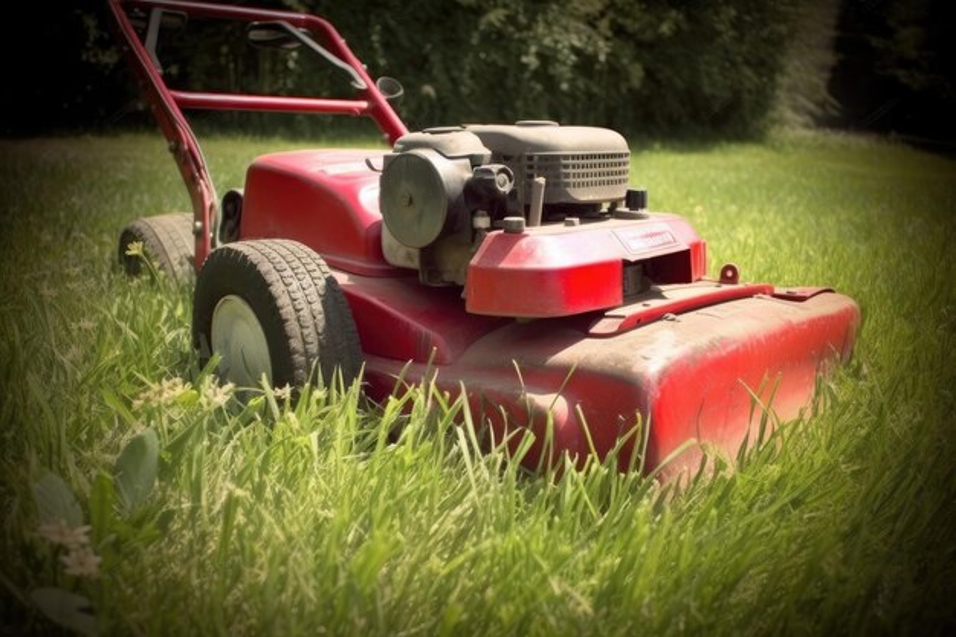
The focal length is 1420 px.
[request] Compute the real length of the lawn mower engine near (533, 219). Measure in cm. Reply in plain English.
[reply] About 36 cm.
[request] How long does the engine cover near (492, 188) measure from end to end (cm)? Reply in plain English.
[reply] Best guess, 28 cm.
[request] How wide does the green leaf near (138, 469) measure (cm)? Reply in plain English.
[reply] 4 cm or so.
